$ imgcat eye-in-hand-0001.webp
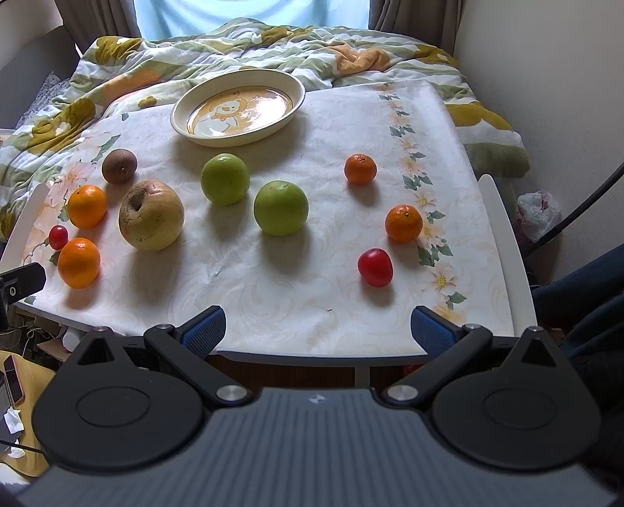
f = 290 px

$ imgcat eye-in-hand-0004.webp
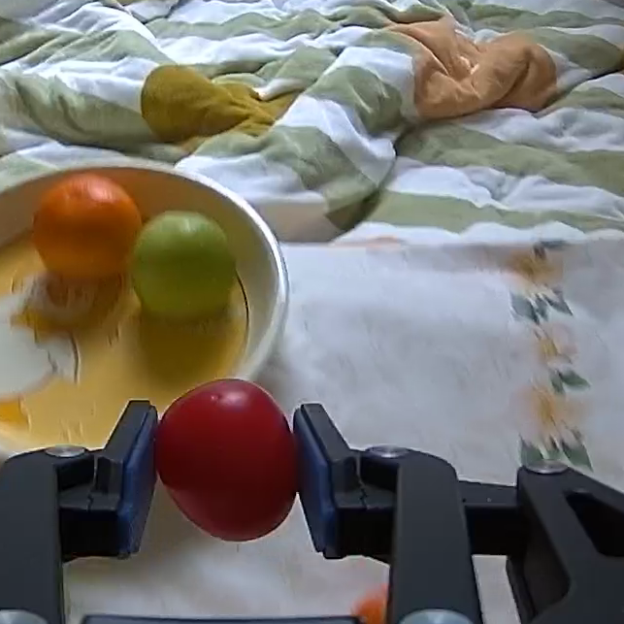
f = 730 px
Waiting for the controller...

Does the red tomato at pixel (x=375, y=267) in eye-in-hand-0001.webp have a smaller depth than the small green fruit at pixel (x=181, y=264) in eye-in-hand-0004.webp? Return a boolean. true
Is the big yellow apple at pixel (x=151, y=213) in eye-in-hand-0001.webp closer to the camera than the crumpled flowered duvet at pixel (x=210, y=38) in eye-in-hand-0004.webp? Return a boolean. true
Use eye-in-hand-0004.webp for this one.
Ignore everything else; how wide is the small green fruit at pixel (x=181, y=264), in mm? 53 millimetres
